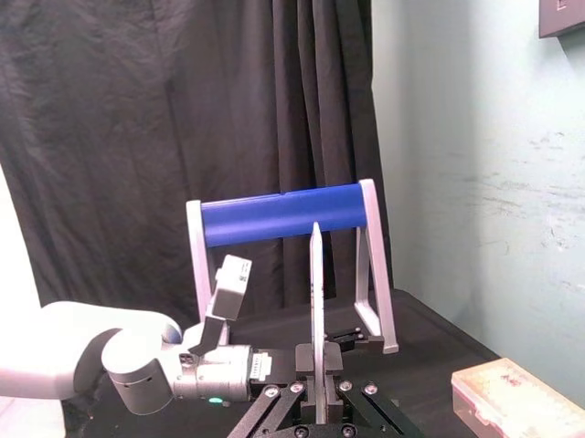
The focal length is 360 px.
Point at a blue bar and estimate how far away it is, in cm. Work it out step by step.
Location: (285, 214)
Opposite edges: (204, 225), (363, 204)
Size in pixels = √((363 − 204)² + (225 − 204)²) = 160 px
Actual size ≈ 25.5 cm
Distance from the camera = focal length × actual size ÷ size in pixels = 360 × 25.5 ÷ 160 = 57.4 cm
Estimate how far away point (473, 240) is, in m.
0.967
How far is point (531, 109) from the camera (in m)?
0.729
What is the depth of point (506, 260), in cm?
86.1
